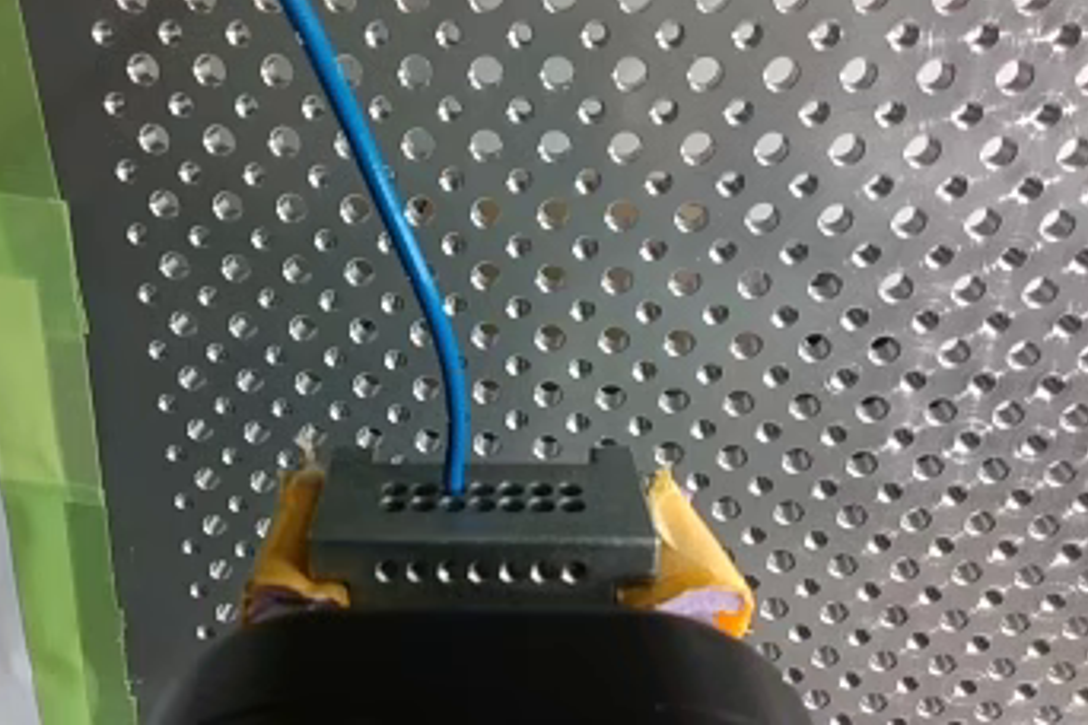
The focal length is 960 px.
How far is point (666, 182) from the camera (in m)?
0.28
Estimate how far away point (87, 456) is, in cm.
34.2
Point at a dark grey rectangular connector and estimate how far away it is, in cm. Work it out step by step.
Pixel: (542, 542)
Edges: (313, 531), (650, 527)
Size in pixels = sqrt((650 - 313)^2 + (531 - 527)^2) = 337 px
Real size: about 3.9 cm
Depth = focal length * real size / size in pixels = 960 * 3.9 / 337 = 11.1 cm
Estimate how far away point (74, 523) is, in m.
0.36
